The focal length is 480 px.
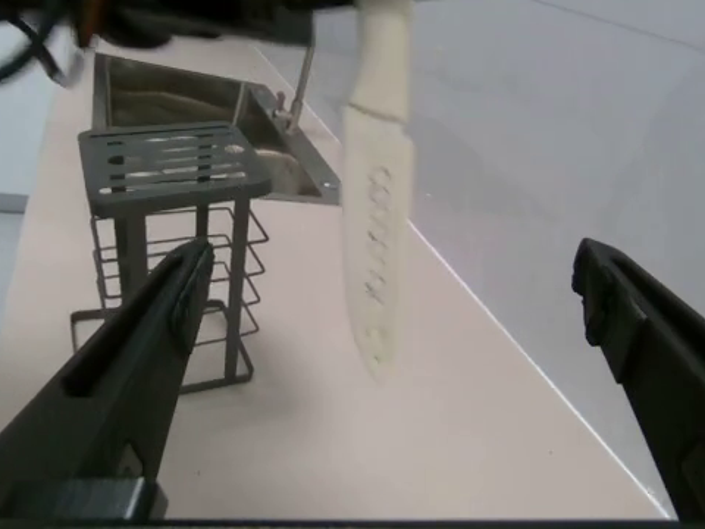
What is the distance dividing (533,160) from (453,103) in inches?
8.78

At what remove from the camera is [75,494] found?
0.194 ft

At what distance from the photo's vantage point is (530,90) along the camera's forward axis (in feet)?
2.140

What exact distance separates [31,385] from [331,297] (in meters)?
0.297

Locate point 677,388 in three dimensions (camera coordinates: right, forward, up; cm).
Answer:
(5.6, 7.9, -2.1)

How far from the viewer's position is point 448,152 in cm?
83.5

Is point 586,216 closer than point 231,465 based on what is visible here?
No

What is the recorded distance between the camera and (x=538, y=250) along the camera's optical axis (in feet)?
2.152

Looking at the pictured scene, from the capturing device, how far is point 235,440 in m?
0.392

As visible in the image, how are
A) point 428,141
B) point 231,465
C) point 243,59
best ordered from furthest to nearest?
point 243,59 > point 428,141 > point 231,465

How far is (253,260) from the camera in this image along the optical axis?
0.587 meters

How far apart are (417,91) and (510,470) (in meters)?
0.705

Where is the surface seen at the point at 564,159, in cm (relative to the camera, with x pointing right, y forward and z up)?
(27.4, 60.7, 13.5)

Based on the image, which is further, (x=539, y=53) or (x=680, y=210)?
(x=539, y=53)

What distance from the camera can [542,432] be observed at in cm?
46.1

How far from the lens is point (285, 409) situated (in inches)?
16.77

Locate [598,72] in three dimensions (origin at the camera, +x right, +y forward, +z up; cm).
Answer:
(29.1, 55.3, 22.7)

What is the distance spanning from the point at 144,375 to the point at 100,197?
24.5cm

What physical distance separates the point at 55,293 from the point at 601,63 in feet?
2.130

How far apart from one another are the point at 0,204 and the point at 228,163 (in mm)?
1725

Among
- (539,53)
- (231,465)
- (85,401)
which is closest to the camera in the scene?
(85,401)

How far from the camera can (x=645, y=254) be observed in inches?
20.12

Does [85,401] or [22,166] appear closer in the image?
[85,401]
